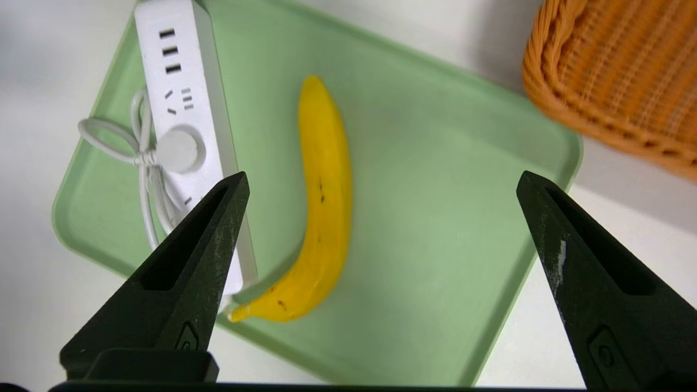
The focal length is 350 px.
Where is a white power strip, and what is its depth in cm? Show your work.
Pixel: (172, 20)
Edges: (152, 113), (224, 100)
Span in the image = sqrt((224 - 152)^2 + (113 - 100)^2) = 73 px
Physical span: about 5.5 cm
Depth = focal length * physical span / span in the image = 350 * 5.5 / 73 = 26.4 cm
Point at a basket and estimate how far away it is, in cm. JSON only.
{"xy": [611, 60], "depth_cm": 25.9}
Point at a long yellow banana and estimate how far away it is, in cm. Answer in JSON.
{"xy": [298, 292], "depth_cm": 25.9}
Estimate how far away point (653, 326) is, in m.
0.064
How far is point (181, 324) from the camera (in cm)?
7.1
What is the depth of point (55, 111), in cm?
31.7
